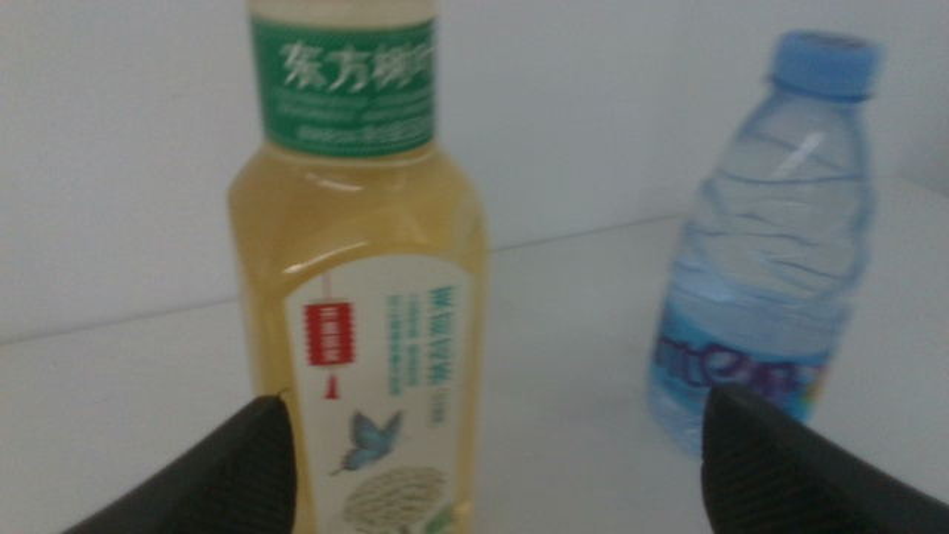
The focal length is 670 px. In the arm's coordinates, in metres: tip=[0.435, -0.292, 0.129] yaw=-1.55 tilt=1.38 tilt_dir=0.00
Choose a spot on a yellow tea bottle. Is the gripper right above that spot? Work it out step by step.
Yellow tea bottle: at (356, 310)
Where the gripper would land: below the image
Offset right in the image ≈ -0.031 m
Offset up in the image ≈ 0.045 m
Image right, in the arm's axes = (cos(yaw), sin(yaw)) = (cos(-1.55), sin(-1.55)) = (0.021, -1.000)
Image up, in the arm's axes = (-sin(yaw), cos(yaw)) = (1.000, 0.021)
Move = offset right × image right + offset up × image up = -0.031 × (0.021, -1.000) + 0.045 × (1.000, 0.021) = (0.044, 0.032) m
Target = tip + move = (0.435, -0.292) + (0.044, 0.032) = (0.479, -0.260) m
Distance to move = √(0.044² + 0.032²) = 0.054 m
Lined up (within 0.02 m)? 0.054 ≥ 0.02, so no
